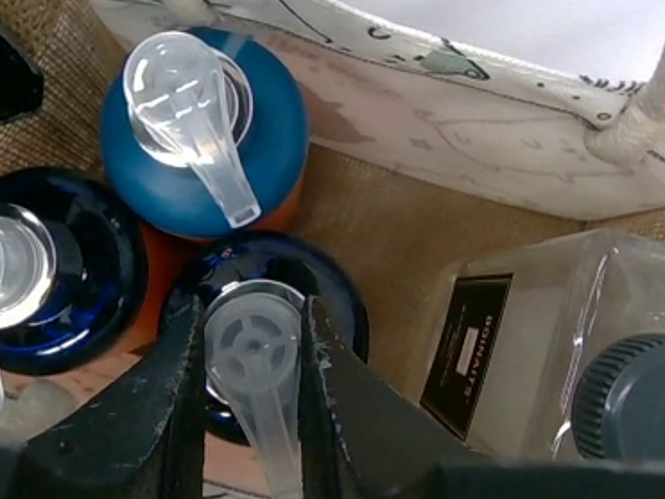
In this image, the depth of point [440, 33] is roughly 32.7cm.
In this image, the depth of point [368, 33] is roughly 17.1cm.
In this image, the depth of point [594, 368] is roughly 14.8cm.
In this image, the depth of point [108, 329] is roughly 17.6cm.
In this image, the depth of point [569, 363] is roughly 15.4cm.
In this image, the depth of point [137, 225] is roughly 18.4cm.
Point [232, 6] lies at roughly 17.7cm from the camera.
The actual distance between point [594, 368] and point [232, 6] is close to 12.1cm.
